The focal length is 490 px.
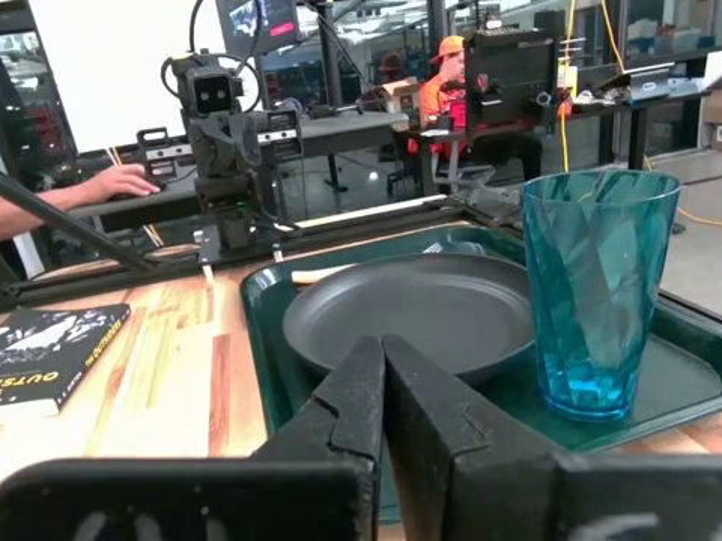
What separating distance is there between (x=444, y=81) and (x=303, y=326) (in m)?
2.564

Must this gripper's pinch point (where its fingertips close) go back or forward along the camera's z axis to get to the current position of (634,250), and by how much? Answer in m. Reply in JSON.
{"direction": "forward", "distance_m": 0.175}

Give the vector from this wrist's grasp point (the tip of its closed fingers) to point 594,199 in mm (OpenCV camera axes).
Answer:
(154, -67, 229)

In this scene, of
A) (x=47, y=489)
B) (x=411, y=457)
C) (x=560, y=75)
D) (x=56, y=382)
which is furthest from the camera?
(x=560, y=75)

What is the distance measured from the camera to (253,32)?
121.5cm

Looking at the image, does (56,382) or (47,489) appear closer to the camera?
(47,489)

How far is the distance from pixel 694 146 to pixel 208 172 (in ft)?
16.766

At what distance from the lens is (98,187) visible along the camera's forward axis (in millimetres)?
974

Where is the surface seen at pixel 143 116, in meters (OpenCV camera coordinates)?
(-1.321, -0.938, 2.881)

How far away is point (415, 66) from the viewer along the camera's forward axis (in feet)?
11.626

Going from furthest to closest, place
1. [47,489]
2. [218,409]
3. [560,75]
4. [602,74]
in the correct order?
[602,74] → [560,75] → [218,409] → [47,489]

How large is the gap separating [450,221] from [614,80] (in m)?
2.337

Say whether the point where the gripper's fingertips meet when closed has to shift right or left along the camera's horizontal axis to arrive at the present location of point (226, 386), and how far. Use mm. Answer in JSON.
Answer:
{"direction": "left", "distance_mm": 127}

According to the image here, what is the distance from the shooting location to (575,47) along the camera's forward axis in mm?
2386

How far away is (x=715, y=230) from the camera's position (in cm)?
275.3

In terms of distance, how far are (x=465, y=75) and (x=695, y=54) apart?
120.18 inches

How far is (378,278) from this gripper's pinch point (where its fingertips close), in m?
0.458

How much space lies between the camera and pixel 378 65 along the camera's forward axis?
3.525m

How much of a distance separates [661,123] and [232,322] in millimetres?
4968

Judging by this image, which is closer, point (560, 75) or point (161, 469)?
point (161, 469)

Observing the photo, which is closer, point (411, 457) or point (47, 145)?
point (411, 457)

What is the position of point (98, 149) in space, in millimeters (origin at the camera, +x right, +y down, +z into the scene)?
(-1605, -741, 2884)

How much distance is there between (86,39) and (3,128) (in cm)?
108.1

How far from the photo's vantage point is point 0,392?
429mm

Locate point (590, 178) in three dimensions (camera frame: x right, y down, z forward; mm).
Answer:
(159, -64, 343)

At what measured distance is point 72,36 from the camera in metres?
2.667

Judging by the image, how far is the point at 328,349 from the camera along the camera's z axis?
0.463m
